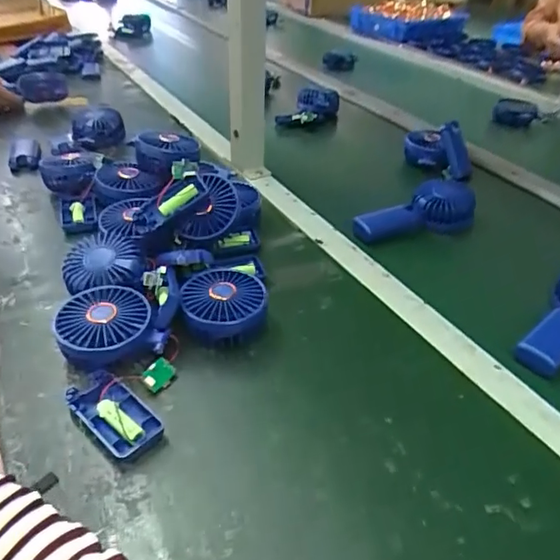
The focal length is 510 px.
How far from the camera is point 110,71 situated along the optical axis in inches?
46.39

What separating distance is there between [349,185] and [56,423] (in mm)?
742

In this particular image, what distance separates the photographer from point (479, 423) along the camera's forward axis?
1.449 ft

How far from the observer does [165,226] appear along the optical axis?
0.59m

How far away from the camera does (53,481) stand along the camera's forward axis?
39.3 cm

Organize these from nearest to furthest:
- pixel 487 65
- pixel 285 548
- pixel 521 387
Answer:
pixel 285 548 → pixel 521 387 → pixel 487 65

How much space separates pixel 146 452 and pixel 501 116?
3.144 feet

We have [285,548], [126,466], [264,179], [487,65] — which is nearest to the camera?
[285,548]

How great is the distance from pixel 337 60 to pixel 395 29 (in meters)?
0.48

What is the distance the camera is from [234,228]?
2.141 ft

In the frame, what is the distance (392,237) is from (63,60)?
87.2 centimetres

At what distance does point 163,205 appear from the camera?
58.6 centimetres

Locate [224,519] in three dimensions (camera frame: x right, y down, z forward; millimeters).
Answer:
(-41, 175, 372)

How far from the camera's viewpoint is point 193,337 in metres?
0.50

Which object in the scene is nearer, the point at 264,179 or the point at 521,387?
the point at 521,387

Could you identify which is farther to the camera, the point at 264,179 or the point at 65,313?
the point at 264,179

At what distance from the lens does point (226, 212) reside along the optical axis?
0.60 metres

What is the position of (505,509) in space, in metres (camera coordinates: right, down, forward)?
(0.171, 0.174, 0.385)

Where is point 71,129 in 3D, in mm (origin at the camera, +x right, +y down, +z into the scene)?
(-348, -251, 845)

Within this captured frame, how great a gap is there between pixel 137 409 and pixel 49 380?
99 millimetres

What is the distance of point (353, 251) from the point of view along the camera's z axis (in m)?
0.64

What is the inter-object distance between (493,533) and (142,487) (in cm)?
26.5

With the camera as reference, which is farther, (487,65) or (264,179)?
(487,65)
